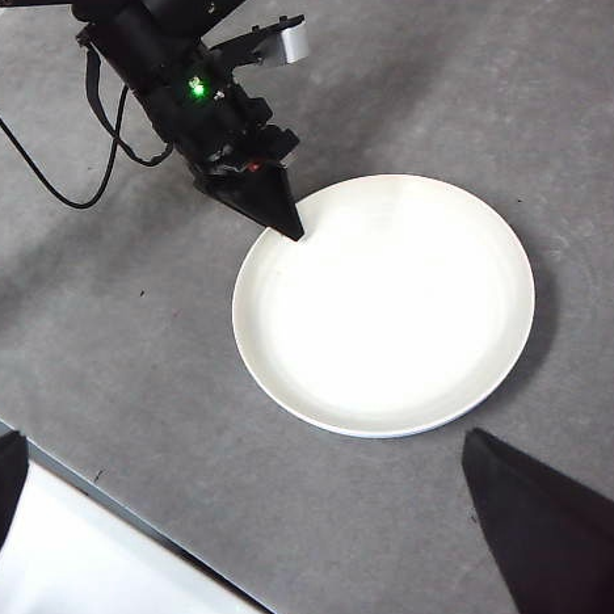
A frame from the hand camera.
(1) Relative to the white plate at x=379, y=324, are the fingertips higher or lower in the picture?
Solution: The fingertips are lower in the picture.
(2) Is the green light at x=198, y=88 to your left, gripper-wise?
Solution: Yes
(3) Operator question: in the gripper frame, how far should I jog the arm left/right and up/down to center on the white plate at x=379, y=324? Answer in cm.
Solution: The gripper should go 9.8cm to the right and 9.6cm down.
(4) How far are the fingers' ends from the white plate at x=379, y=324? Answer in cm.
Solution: It measures 32.3cm.
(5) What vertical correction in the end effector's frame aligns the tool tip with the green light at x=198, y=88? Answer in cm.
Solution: The up/down offset of the green light at x=198, y=88 from the tool axis, in the end effector's frame, is 6.5cm up.
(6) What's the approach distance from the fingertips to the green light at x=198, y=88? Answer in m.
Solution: Something like 0.317m.
